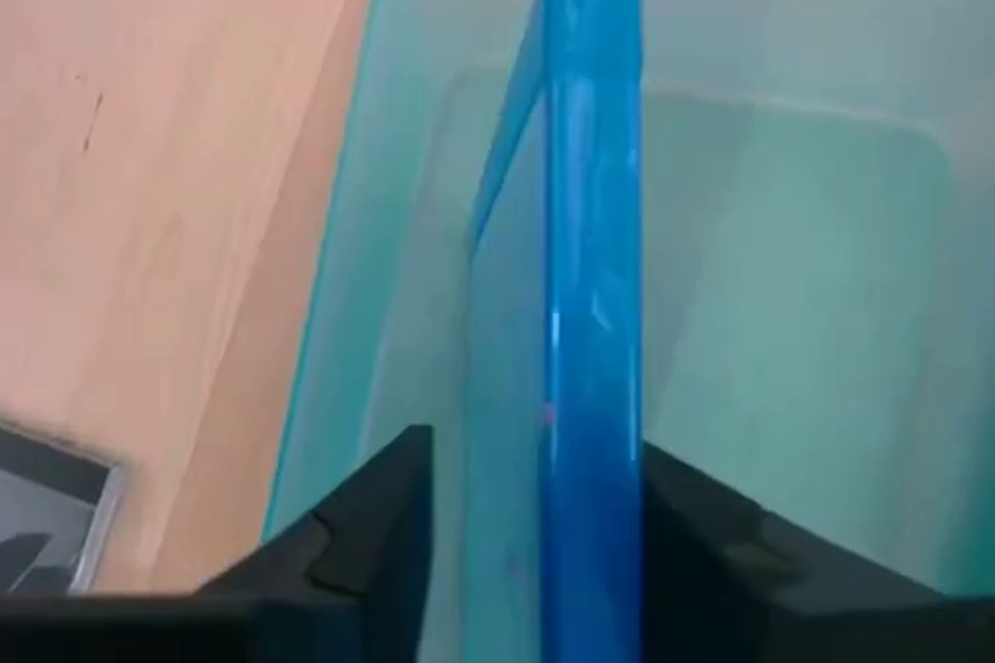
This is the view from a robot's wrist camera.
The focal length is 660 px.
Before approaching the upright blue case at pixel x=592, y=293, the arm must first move 7 mm to the right and 36 mm up.
